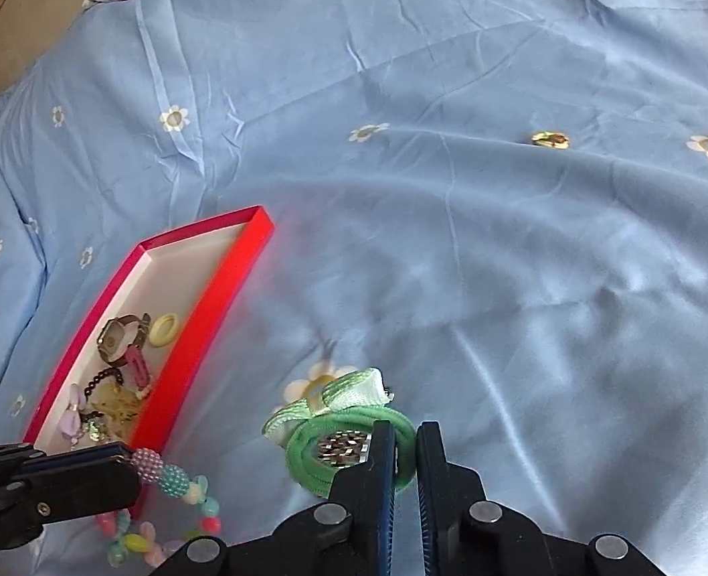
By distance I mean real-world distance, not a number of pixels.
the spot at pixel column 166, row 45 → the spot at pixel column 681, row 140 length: 26.8 inches
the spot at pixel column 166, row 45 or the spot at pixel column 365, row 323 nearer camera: the spot at pixel column 365, row 323
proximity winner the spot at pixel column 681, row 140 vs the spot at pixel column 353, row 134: the spot at pixel column 681, row 140
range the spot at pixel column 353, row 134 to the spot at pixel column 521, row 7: 10.1 inches
